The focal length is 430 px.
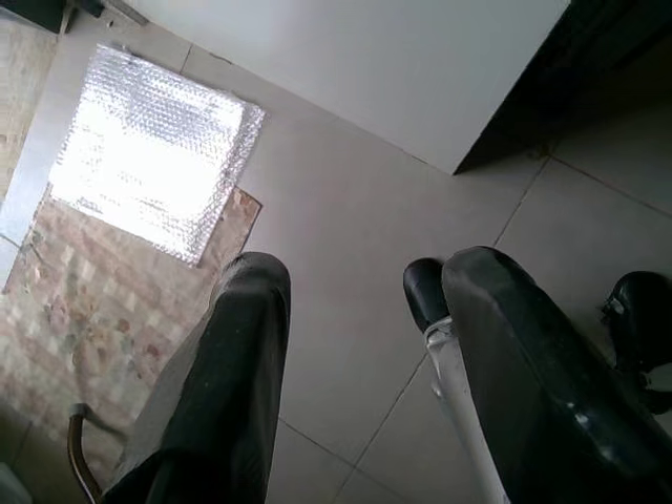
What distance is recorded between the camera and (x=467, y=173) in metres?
0.65

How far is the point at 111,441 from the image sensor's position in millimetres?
833

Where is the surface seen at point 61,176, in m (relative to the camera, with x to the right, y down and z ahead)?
(-0.517, -0.139, 0.786)

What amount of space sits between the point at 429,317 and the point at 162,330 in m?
0.49

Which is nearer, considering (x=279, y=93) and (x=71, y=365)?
(x=279, y=93)

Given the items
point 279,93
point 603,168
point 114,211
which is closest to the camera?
point 603,168

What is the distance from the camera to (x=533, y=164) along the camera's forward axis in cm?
62.8

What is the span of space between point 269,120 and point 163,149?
0.20 meters

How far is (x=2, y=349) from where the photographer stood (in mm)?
863

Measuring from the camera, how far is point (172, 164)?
73.1 cm

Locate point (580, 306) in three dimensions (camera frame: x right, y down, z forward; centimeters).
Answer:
(35.7, 8.1, 63.3)

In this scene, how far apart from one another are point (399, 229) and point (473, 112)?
1.108 ft

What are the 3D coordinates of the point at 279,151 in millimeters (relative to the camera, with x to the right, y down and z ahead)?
(-99, -164, 699)

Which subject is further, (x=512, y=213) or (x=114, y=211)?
(x=114, y=211)

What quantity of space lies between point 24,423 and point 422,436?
32.01 inches

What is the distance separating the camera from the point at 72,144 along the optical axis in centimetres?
77.2

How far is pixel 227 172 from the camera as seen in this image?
716 millimetres

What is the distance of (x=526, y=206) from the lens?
63.6 cm

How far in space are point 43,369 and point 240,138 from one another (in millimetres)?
621

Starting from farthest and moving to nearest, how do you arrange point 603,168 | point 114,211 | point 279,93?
1. point 114,211
2. point 279,93
3. point 603,168

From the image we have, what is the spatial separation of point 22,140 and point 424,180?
29.64 inches

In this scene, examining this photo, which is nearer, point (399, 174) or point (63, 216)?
point (399, 174)

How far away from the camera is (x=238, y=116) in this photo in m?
0.70
